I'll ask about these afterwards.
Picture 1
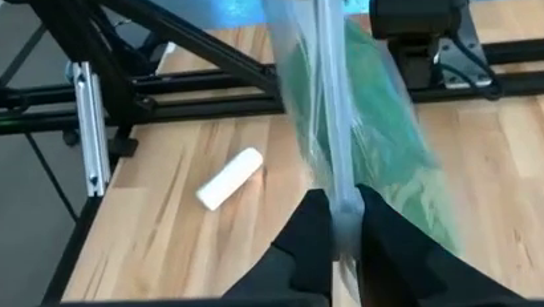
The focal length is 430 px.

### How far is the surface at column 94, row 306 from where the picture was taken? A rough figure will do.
4cm

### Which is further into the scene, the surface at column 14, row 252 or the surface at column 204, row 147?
the surface at column 14, row 252

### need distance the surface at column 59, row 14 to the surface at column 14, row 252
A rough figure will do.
122cm

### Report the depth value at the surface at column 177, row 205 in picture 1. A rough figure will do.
48cm

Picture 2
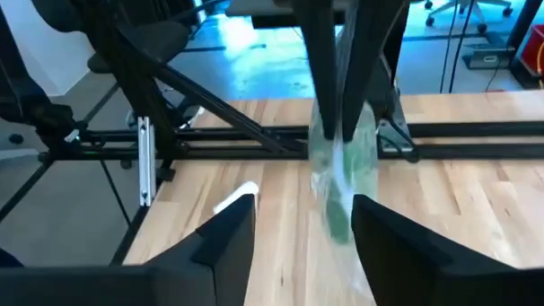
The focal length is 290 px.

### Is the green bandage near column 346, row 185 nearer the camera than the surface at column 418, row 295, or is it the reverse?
the surface at column 418, row 295

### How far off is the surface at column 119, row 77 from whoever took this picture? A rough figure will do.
45cm

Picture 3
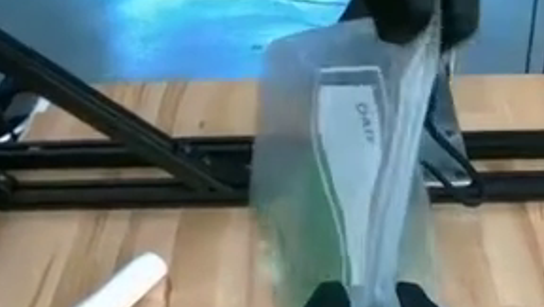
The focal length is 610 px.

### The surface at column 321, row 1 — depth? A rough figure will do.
235cm

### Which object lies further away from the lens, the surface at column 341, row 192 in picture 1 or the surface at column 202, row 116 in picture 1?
the surface at column 202, row 116 in picture 1

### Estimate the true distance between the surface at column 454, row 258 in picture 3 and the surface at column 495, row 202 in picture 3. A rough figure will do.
8cm

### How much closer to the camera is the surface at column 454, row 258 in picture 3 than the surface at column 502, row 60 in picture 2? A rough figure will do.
149cm

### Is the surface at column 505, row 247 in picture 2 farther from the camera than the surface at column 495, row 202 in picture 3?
no

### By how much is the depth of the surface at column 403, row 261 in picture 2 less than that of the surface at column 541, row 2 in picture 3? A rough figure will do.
224cm

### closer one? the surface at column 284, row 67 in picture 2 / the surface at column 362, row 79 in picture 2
the surface at column 362, row 79 in picture 2

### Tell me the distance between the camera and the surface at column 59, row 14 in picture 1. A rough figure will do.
44cm

